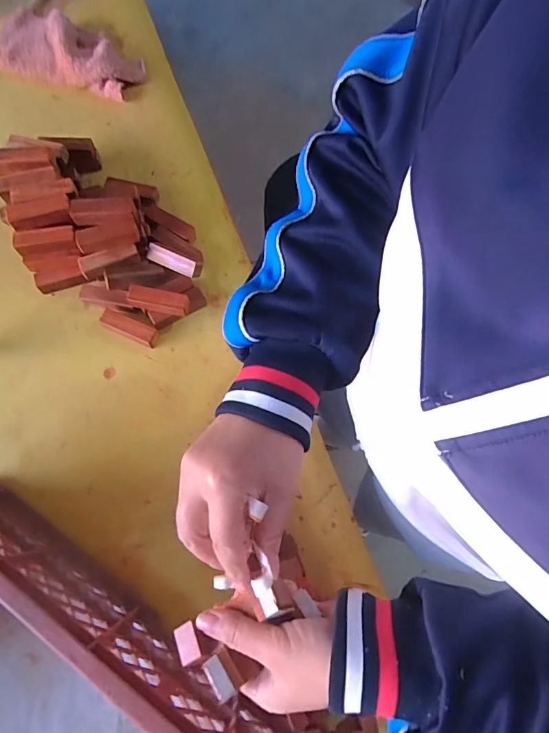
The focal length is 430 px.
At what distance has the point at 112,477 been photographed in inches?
20.84

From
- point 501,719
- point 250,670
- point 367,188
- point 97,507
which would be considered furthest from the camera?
point 97,507

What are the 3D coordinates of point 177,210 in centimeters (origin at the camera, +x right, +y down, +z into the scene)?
(-14.5, -23.1, 64.9)

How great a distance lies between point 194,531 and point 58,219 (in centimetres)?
47.1

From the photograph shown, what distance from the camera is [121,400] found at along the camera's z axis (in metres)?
0.553

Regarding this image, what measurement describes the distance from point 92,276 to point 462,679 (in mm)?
571

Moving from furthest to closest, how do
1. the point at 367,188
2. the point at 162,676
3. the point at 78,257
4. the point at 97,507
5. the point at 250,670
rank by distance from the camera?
the point at 78,257 → the point at 97,507 → the point at 162,676 → the point at 367,188 → the point at 250,670

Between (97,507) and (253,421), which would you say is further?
(97,507)

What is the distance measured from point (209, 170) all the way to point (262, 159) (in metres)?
1.370

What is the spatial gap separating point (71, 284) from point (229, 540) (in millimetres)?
484

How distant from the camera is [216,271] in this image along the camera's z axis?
2.042ft

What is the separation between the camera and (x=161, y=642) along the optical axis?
1.467 ft

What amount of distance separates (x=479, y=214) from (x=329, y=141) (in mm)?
150

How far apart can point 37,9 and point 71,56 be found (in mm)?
171

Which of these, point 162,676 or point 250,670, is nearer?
point 250,670

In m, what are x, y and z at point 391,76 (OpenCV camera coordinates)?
(0.071, -0.178, 0.275)

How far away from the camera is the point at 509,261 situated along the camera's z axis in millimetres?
189

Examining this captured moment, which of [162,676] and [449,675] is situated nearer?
[449,675]

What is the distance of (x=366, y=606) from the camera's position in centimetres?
27.0

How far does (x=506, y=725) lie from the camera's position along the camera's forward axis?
216 mm

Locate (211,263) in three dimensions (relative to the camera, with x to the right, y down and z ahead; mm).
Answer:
(-92, -147, 625)

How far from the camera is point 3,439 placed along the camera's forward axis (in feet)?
1.739

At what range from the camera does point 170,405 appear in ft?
1.832
